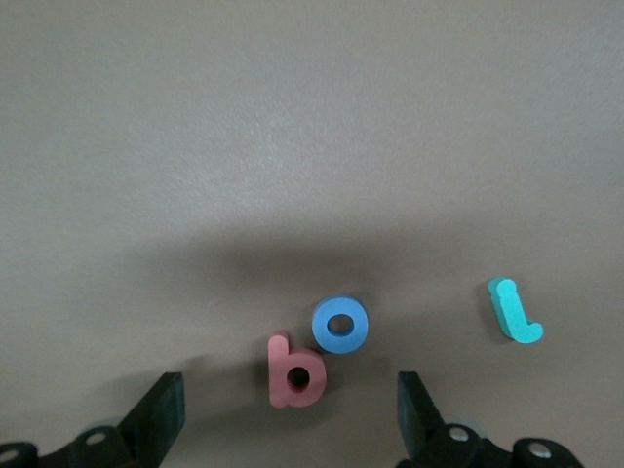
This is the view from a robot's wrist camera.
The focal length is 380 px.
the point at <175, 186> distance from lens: 6.4 inches.
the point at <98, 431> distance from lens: 4.2 inches.
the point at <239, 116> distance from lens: 6.4 inches.
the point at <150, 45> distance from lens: 6.2 inches.
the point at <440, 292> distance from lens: 6.9 inches.
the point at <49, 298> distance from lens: 6.4 inches.
